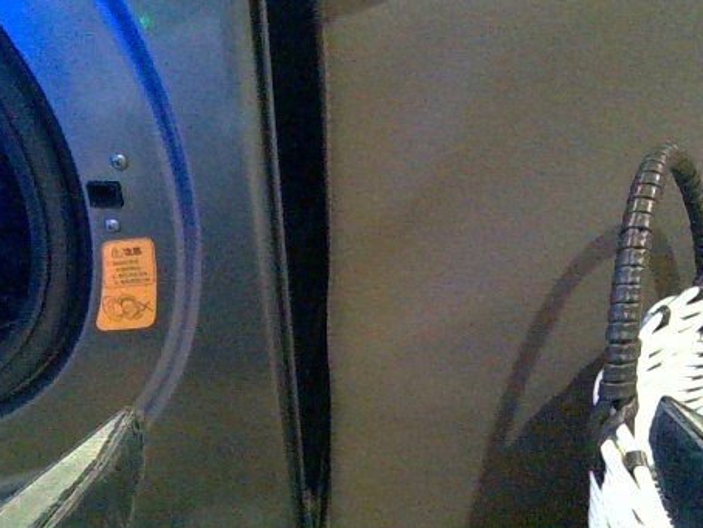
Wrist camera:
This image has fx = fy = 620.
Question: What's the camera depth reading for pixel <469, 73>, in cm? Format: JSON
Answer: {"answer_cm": 30.2}

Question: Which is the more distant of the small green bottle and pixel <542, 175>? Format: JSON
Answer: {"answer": null}

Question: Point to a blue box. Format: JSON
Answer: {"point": null}

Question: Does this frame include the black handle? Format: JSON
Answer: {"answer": true}

